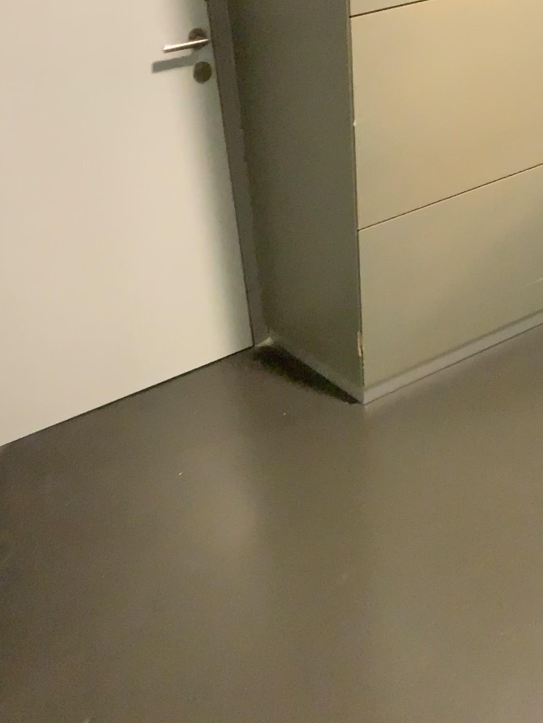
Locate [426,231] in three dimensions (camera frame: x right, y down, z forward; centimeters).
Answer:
(42, -36, 207)

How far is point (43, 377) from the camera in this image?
7.36ft

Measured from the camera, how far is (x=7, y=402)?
222 cm

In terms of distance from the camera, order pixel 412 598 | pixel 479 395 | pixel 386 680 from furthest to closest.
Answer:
pixel 479 395
pixel 412 598
pixel 386 680

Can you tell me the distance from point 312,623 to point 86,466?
830 millimetres

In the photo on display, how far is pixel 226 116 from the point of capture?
7.06ft

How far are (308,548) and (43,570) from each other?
0.64 m

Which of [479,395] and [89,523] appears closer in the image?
[89,523]

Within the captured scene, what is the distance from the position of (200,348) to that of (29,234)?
69cm

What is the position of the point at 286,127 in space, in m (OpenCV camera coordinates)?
(0.04, -0.61, 1.96)

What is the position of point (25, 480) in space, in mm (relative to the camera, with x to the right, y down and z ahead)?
(-684, 332, 2145)

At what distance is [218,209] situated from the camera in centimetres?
229

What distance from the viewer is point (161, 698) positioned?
156 centimetres

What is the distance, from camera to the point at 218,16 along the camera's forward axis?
1992mm

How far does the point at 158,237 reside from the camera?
2.22 m

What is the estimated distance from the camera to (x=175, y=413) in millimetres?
2338

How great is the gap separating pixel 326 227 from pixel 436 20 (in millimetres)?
565

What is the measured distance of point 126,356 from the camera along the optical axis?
2359mm

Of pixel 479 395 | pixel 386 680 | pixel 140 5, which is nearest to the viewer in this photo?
pixel 386 680

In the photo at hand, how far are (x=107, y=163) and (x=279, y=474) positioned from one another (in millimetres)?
957

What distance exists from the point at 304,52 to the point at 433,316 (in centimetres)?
86

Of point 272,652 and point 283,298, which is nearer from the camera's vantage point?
point 272,652
